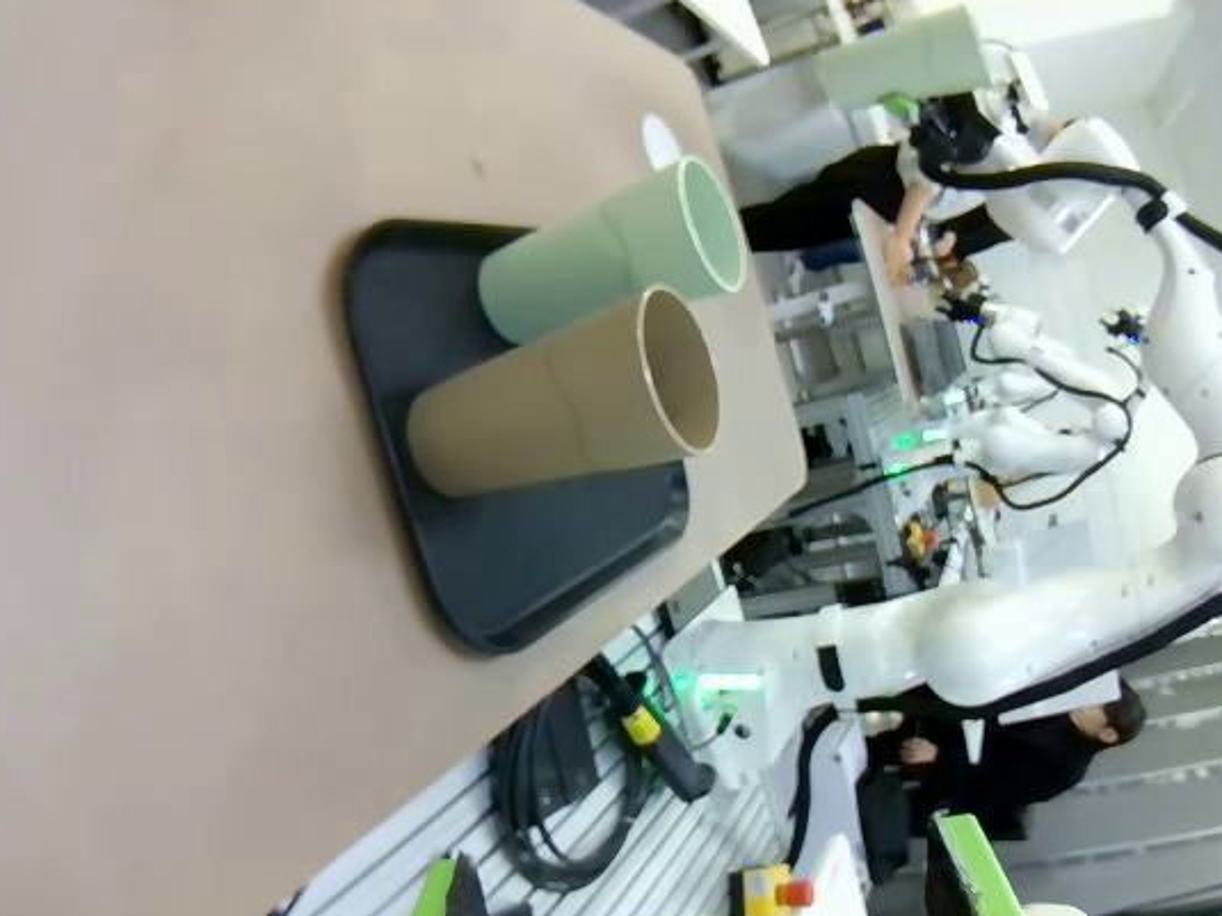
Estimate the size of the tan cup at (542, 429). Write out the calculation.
Actual span ≈ 16.9 cm
Opposite edges: (427, 481), (709, 355)
Span in the image = √((709 − 427)² + (481 − 355)²) = 309 px
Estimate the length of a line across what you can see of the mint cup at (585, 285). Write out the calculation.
Actual span ≈ 17.3 cm
Opposite edges: (496, 329), (734, 212)
Span in the image = √((734 − 496)² + (329 − 212)²) = 265 px
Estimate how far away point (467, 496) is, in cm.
48.2
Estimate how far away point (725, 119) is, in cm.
410.9
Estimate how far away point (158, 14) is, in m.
0.304
